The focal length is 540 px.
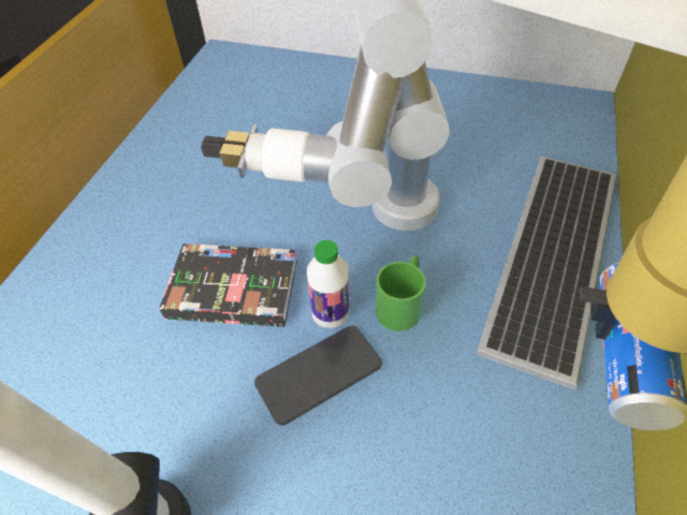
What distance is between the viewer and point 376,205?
2.887ft

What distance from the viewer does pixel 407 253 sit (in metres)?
0.854

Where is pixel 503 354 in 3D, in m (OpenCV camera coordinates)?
(0.214, 0.129, 0.720)

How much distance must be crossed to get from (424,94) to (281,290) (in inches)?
13.15

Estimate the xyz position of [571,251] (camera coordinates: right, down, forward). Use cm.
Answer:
(34.8, -0.9, 82.7)

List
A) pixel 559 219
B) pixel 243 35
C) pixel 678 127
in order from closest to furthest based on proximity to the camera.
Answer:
pixel 678 127 → pixel 559 219 → pixel 243 35

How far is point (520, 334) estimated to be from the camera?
740 mm

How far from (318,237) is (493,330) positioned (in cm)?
31.2

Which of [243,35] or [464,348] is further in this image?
[243,35]

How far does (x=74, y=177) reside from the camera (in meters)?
1.094

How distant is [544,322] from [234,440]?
442 millimetres

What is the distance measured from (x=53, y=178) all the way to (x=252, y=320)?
1.841 ft

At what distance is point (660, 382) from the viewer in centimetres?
38.8

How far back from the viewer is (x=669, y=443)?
564 millimetres

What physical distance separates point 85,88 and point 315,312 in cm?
70.2

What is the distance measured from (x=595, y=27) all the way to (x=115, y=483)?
493 millimetres

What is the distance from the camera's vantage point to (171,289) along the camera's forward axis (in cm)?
78.5

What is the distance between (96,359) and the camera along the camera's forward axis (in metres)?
0.745

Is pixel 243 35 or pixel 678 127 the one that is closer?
pixel 678 127

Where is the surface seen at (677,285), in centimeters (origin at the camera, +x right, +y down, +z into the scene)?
(21.2, 1.8, 34.3)

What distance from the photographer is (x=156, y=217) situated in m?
0.917

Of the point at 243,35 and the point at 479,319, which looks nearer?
the point at 479,319

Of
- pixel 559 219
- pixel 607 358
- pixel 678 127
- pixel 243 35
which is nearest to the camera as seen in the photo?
pixel 607 358
